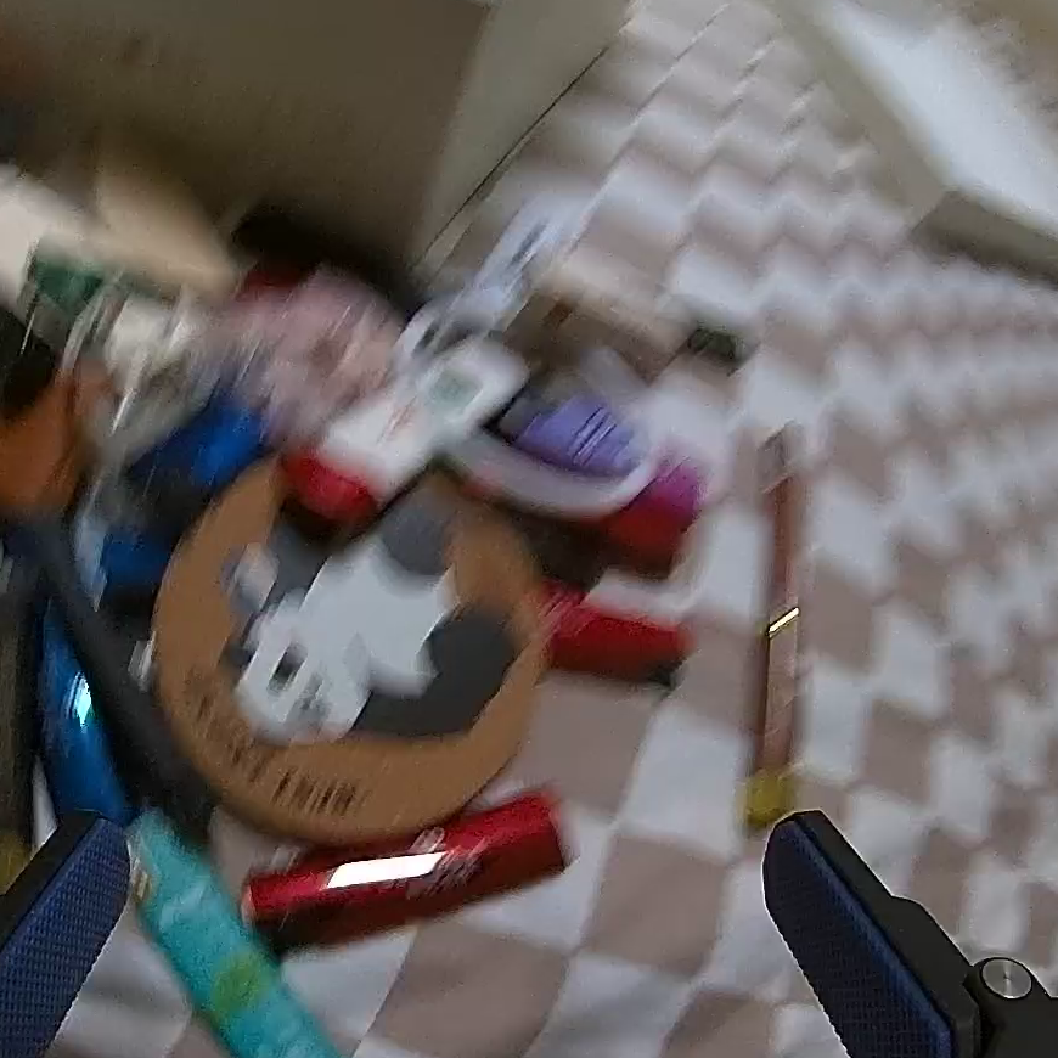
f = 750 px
(1) I'm about to grab the round cork panda coaster at (x=345, y=690). How wide is it?
Solution: 95 millimeters
(2) Roughly how far is the round cork panda coaster at (x=345, y=690) from the beige box at (x=305, y=80) in the actual scene?
Solution: 169 millimeters
(3) How far from the camera would you say the round cork panda coaster at (x=345, y=690) is?
Solution: 175 millimeters
(4) How far away does the beige box at (x=305, y=80) sit from the point where this was shot?
Solution: 172 millimeters
